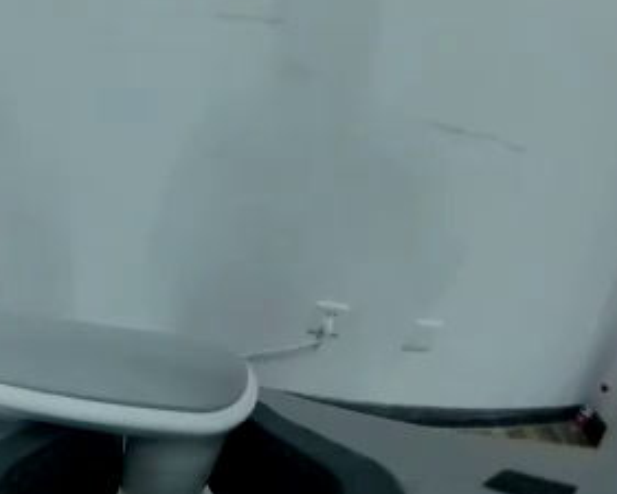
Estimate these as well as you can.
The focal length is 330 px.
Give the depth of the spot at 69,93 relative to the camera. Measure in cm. 58.1cm
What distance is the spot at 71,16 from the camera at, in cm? 51.4cm
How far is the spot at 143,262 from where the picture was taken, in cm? 78.8cm
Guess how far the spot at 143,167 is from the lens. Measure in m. 0.694m
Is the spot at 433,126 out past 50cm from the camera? yes
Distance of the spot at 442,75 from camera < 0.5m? no
